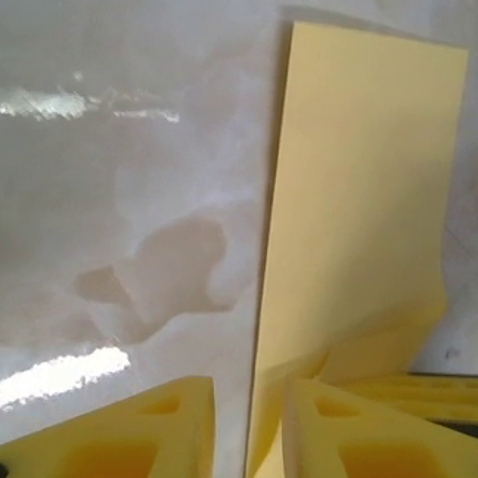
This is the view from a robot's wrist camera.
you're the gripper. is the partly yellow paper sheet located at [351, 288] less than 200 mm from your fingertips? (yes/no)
yes
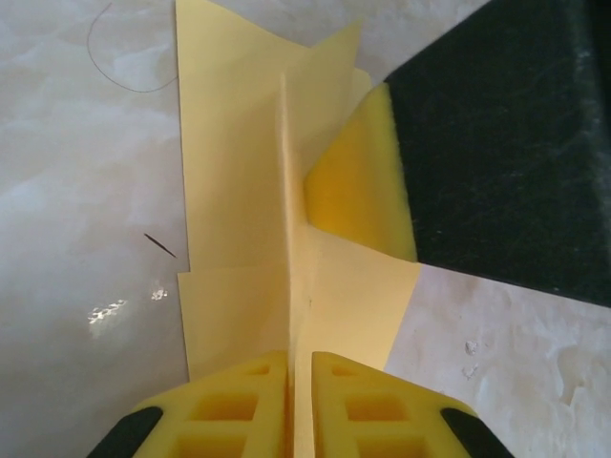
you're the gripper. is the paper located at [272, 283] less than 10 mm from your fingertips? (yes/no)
no
